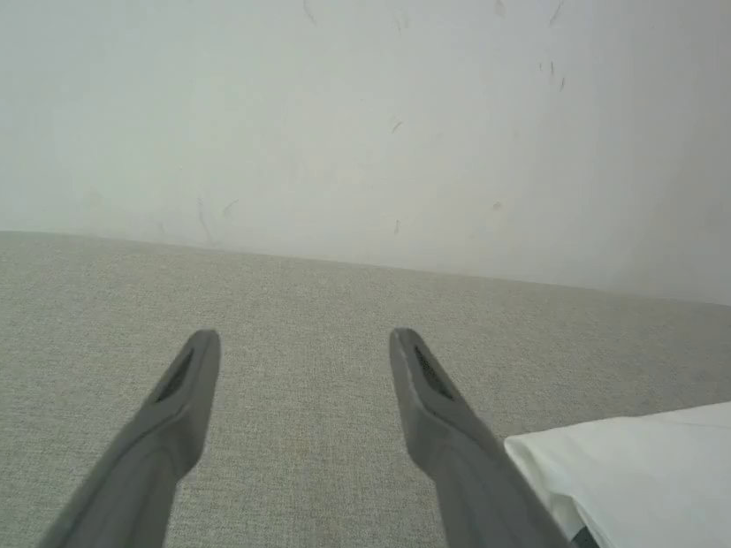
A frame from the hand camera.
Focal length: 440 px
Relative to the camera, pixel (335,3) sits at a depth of 45 centimeters.
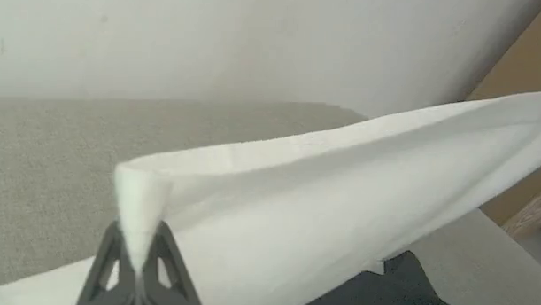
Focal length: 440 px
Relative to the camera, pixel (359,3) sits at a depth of 77 centimeters.
